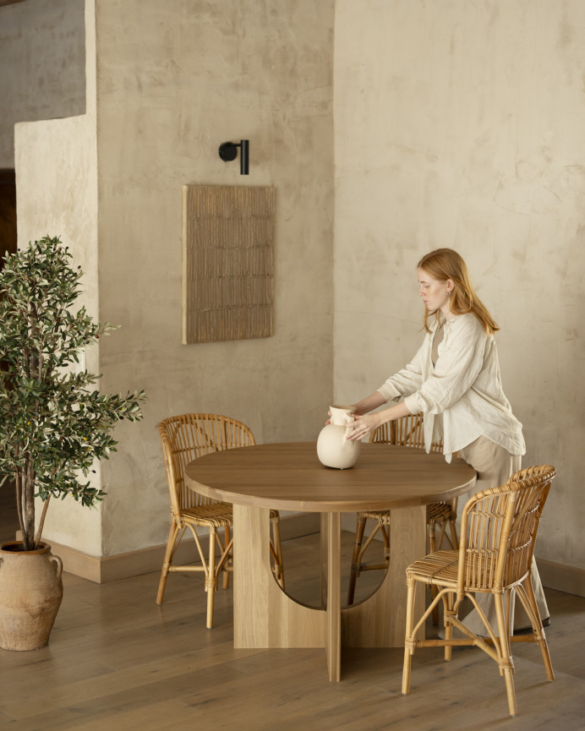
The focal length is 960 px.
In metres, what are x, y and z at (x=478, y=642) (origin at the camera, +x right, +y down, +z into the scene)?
(0.70, 1.05, 3.62)

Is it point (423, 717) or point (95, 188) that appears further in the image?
point (95, 188)

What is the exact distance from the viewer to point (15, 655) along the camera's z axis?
402 centimetres

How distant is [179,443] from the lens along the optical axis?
4.92 meters

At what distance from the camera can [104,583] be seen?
4949 mm

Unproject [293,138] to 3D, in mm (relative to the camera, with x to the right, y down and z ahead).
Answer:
(8, -1346, 5676)

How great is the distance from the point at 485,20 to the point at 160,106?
69.3 inches

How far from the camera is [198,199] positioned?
5172 mm

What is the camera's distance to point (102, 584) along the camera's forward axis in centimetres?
494

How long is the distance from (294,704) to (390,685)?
1.34 ft

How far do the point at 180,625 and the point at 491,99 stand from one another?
10.1ft

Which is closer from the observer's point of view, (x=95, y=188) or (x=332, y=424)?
(x=332, y=424)

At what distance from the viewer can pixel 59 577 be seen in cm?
416

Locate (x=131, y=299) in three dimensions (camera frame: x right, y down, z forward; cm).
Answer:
(-84, -34, 497)

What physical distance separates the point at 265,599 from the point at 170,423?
43.9 inches

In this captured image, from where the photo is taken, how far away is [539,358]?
16.2 ft

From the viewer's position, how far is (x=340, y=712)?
138 inches

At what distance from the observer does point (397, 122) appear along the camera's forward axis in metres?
5.52

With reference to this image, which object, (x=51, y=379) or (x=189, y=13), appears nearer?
(x=51, y=379)

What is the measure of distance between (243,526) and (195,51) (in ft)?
8.58

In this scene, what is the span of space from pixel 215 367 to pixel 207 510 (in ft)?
3.48
